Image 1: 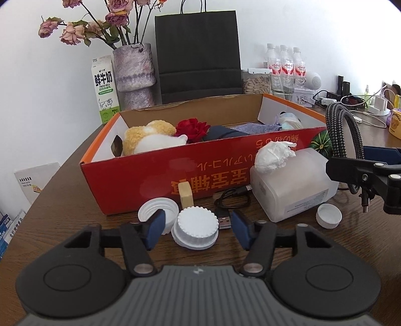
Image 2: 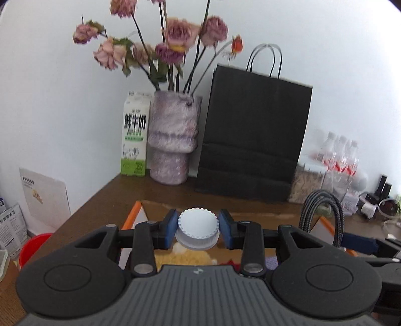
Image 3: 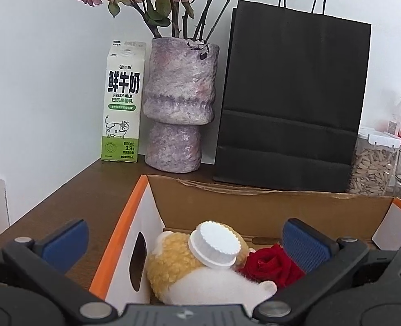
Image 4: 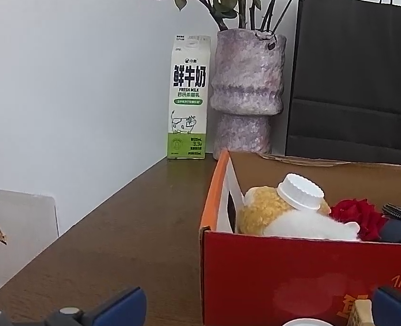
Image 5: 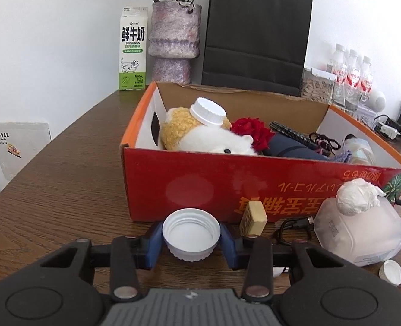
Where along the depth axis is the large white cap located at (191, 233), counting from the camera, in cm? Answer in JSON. {"answer_cm": 14.4}
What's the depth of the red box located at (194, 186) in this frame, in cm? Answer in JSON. {"answer_cm": 16.3}
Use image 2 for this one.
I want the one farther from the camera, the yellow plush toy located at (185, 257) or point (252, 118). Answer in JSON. {"answer": "point (252, 118)"}
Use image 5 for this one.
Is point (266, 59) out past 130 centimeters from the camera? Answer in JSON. {"answer": false}
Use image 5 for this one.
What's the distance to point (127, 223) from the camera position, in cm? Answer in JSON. {"answer_cm": 18.2}
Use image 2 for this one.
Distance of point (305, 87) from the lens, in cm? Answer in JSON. {"answer_cm": 38.1}
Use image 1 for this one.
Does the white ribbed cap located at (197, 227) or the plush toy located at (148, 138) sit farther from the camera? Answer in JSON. {"answer": "plush toy"}
